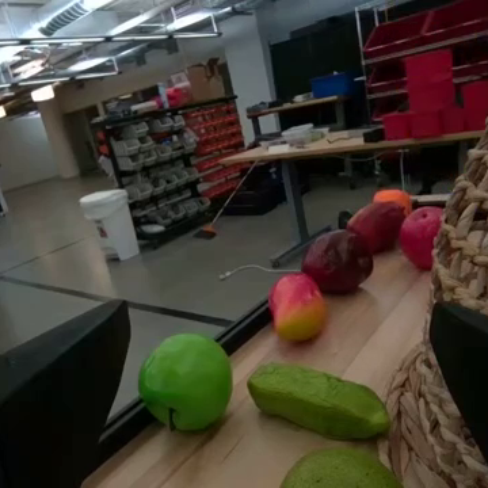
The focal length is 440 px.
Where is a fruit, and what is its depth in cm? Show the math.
Location: (332, 405)
Opposite edges: (310, 429), (328, 374)
Span in the image = √((328 − 310)² + (429 − 374)²) = 58 px
Real span ≈ 4.5 cm
Depth = focal length × real span / span in the image = 440 × 4.5 / 58 = 34.1 cm
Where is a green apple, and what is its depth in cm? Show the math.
Location: (185, 378)
Opposite edges: (185, 334), (185, 430)
Span in the image = 430 − 334 = 96 px
Real span ≈ 8.0 cm
Depth = focal length × real span / span in the image = 440 × 8.0 / 96 = 36.7 cm
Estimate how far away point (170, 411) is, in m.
0.36
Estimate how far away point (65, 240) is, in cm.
469.8
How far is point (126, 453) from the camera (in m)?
0.37
